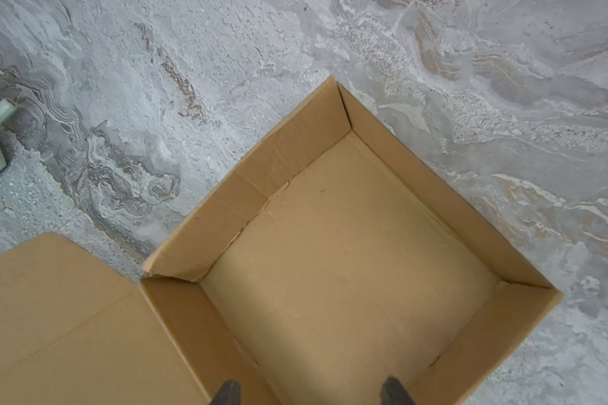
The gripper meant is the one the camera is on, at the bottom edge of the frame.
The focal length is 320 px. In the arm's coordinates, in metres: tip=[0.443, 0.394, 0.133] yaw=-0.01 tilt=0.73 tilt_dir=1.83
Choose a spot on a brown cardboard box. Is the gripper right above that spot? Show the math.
Brown cardboard box: at (333, 276)
Where the gripper would land: (348, 342)
Error right in the picture ≈ -0.009 m
Error up in the picture ≈ 0.039 m
Picture right, in the arm's axes = (cos(yaw), sin(yaw)) = (cos(-0.01), sin(-0.01)) = (1.000, -0.010)
Picture up, in the arm's axes = (-sin(yaw), cos(yaw)) = (0.010, 1.000)
Move = error right * picture right + error up * picture up = -0.009 * (1.000, -0.010) + 0.039 * (0.010, 1.000) = (-0.009, 0.039) m
Target = tip + move = (0.443, 0.394) + (-0.009, 0.039) = (0.434, 0.433) m
Distance to move = sqrt((-0.009)^2 + 0.039^2) = 0.040 m
Lined up (within 0.02 m)? 0.040 >= 0.02, so no
